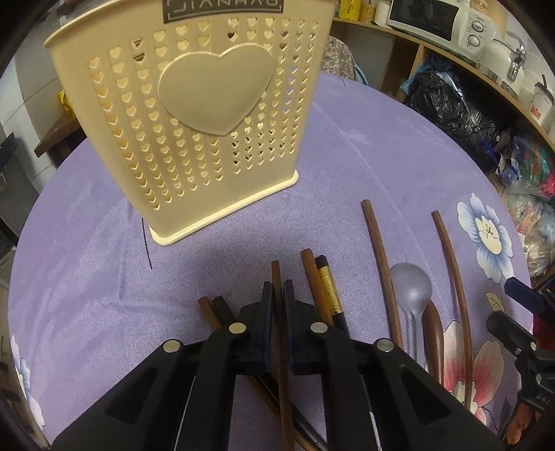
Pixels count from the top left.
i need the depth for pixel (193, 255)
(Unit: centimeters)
About 14.1 cm.
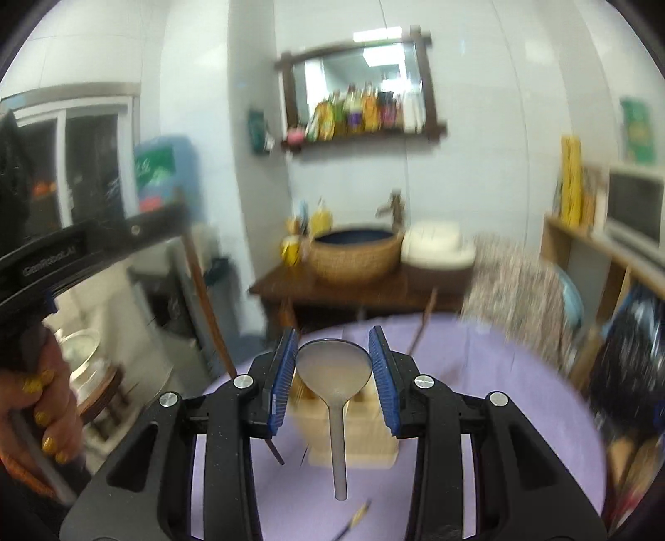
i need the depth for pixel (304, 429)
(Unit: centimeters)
About 26.9 cm.
